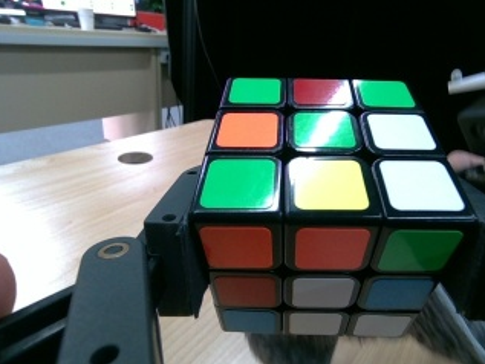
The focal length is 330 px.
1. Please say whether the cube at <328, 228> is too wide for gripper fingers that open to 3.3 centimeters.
yep
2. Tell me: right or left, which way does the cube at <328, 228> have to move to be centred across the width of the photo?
left
